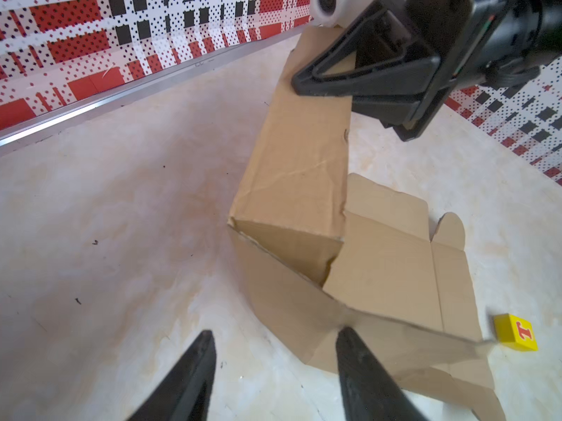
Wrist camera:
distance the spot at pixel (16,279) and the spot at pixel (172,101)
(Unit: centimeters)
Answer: Around 24.4 cm
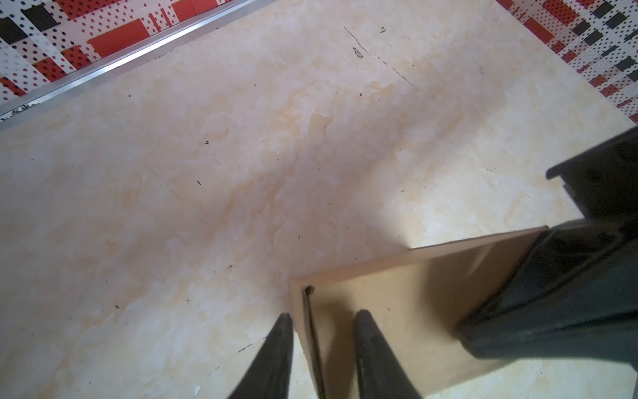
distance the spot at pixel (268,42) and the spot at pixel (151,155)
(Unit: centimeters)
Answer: Around 21.8 cm
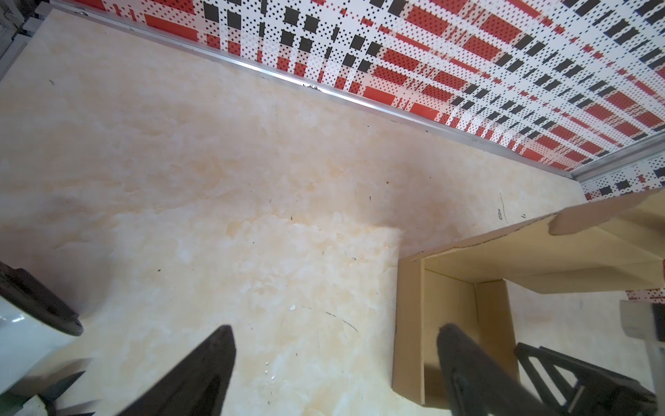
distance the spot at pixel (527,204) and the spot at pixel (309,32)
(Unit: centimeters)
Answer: Around 55.6 cm
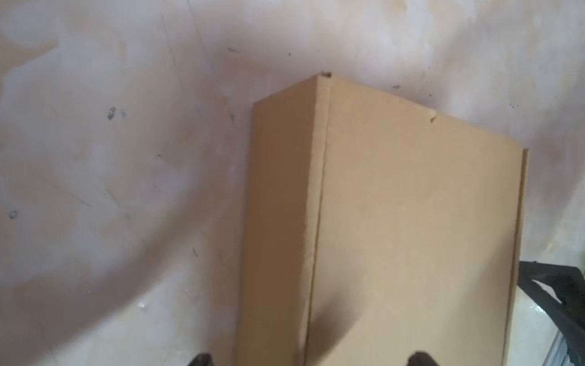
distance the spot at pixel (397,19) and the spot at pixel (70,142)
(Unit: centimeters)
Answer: Around 17.6 cm
